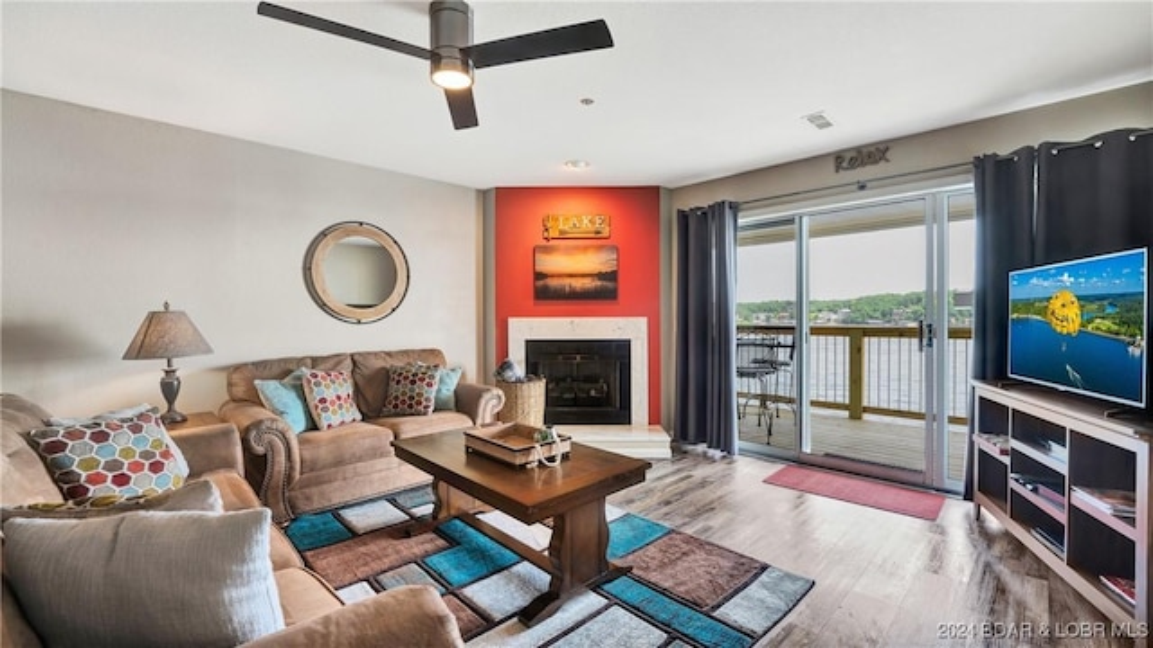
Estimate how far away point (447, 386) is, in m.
3.740
